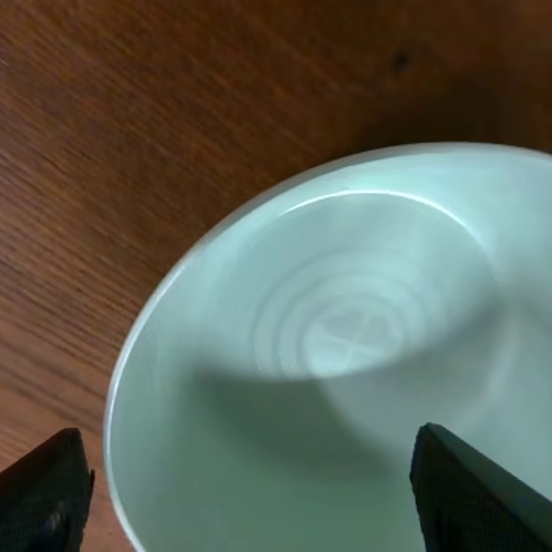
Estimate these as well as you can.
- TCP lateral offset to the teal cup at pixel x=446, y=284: right 5 cm
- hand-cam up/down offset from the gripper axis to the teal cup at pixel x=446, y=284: up 1 cm
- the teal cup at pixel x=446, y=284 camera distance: 14 cm
